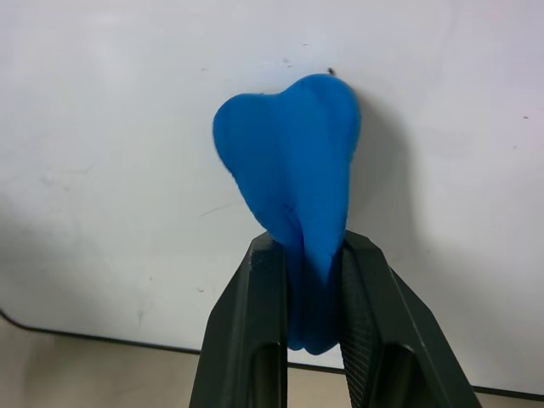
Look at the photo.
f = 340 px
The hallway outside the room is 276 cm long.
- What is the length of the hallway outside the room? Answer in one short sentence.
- The hallway is 276 cm long.
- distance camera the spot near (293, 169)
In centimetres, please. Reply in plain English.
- In camera coordinates, the spot near (293, 169) has a depth of 8.1 cm.
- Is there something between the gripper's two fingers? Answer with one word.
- Yes
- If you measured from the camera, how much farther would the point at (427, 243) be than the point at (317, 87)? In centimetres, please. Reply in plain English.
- The front-to-back separation from the point at (317, 87) back to the point at (427, 243) is 2.6 cm.
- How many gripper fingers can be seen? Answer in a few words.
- Two gripper fingers
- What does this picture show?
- Two dark gripper jaws are closed around a soft-looking blue object above a white surface with small dark specks.
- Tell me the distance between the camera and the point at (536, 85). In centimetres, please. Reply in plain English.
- The distance between the lens and the point at (536, 85) is 8.3 cm.
